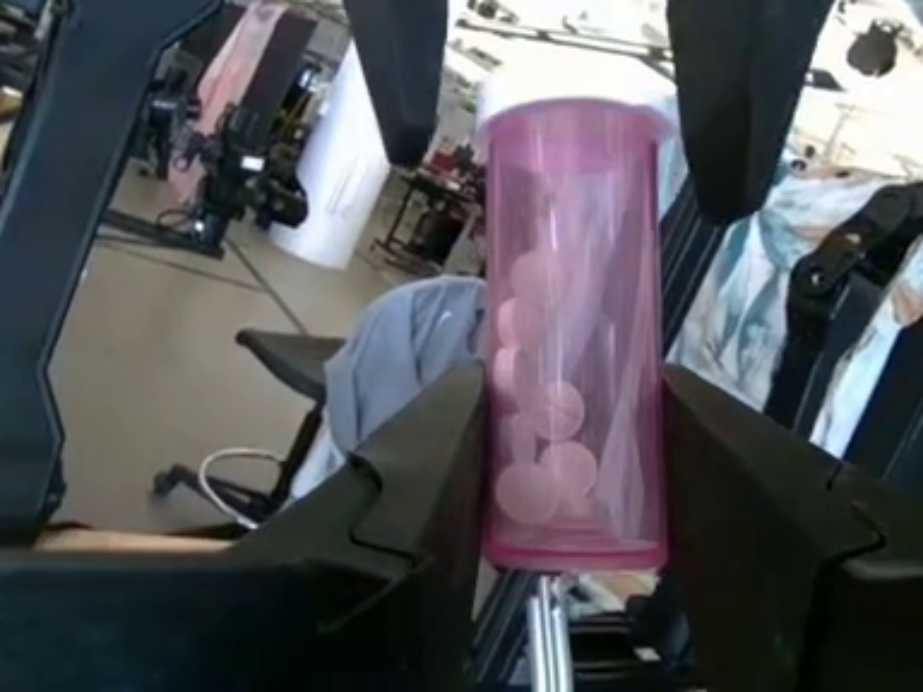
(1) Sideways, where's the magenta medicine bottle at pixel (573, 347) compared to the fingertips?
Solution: left 0.2 cm
